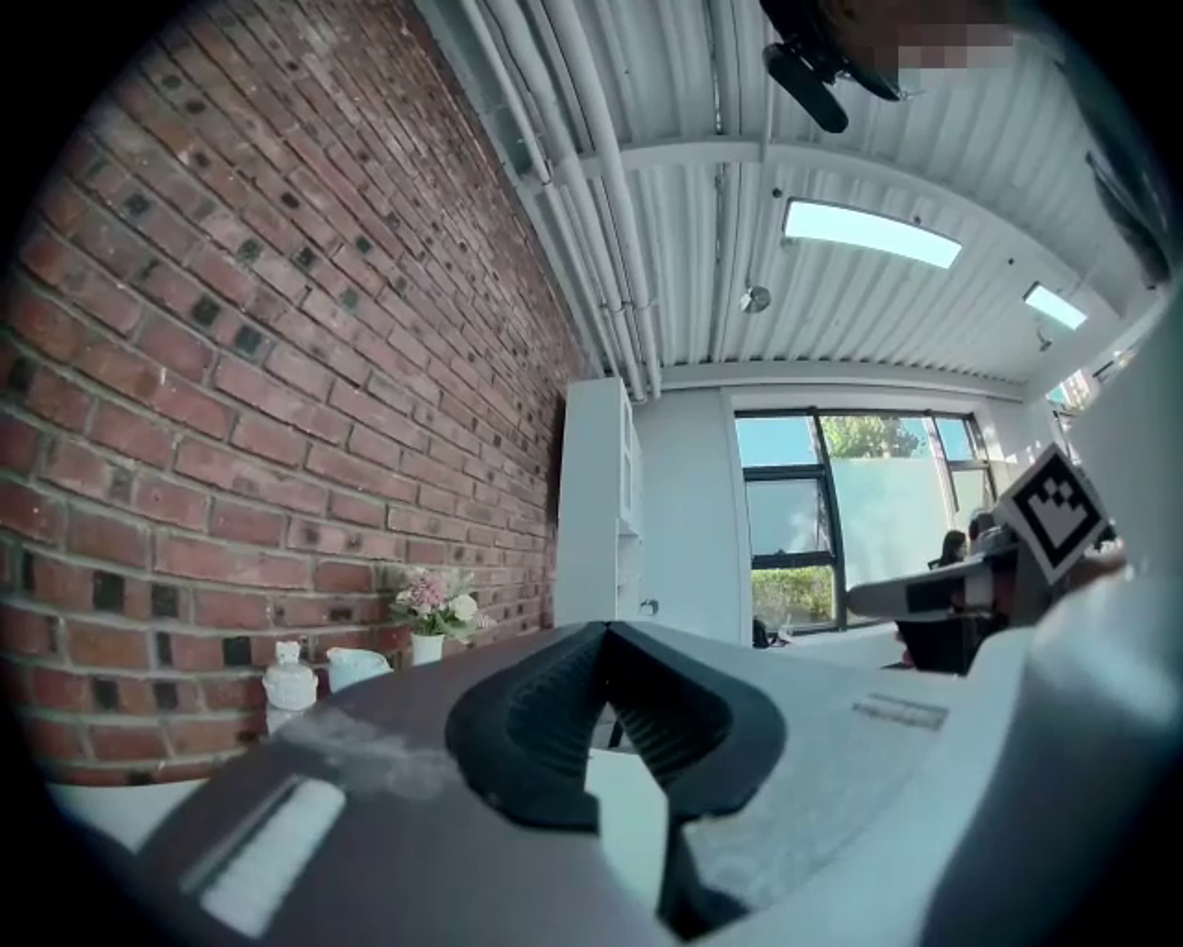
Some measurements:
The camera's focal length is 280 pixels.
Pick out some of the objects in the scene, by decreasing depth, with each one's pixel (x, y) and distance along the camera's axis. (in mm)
white cabinet: [599, 541]; 1041 mm
white flower vase: [426, 650]; 381 mm

